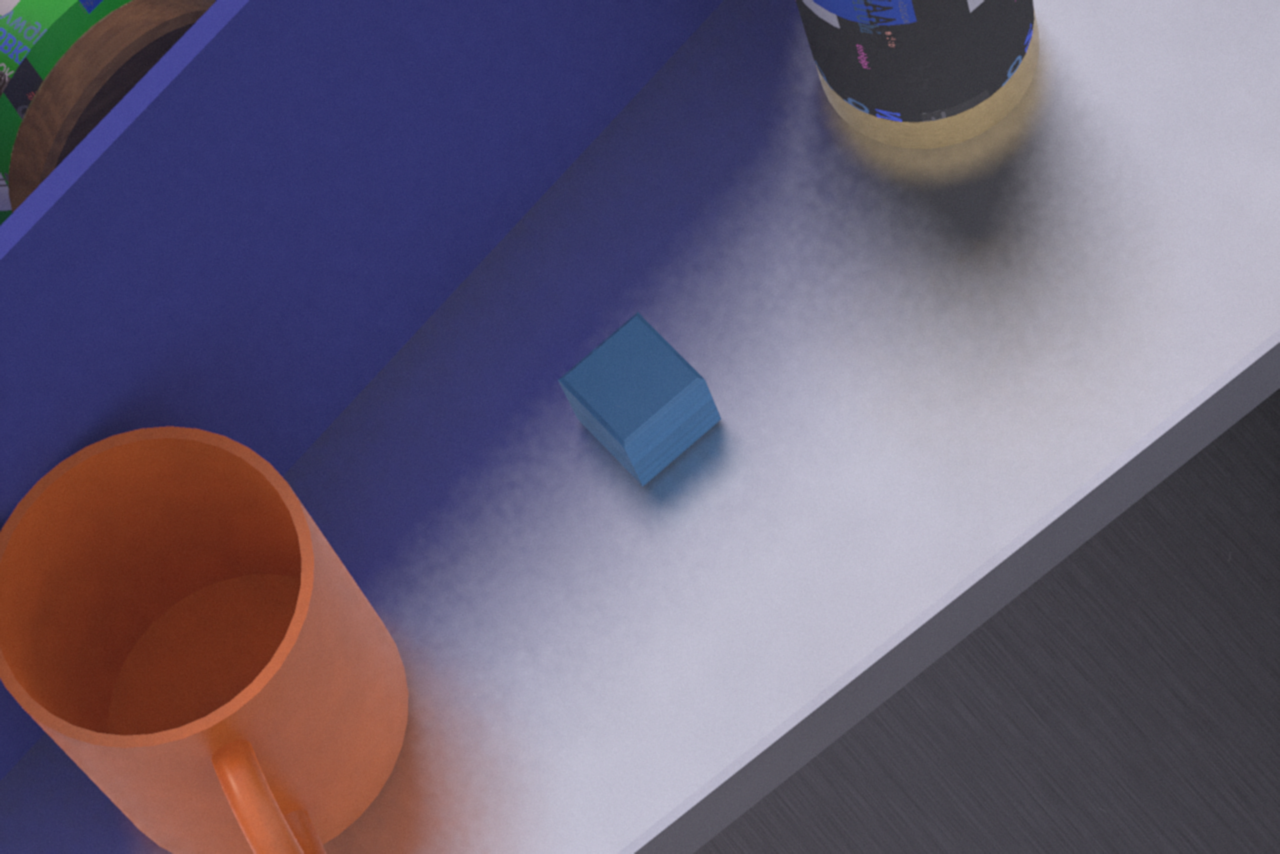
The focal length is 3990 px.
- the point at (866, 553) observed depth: 100.7 cm
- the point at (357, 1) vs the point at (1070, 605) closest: The point at (357, 1)
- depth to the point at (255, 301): 98.5 cm
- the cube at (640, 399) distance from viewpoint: 100.7 cm
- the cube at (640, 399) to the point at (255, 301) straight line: 10.0 cm
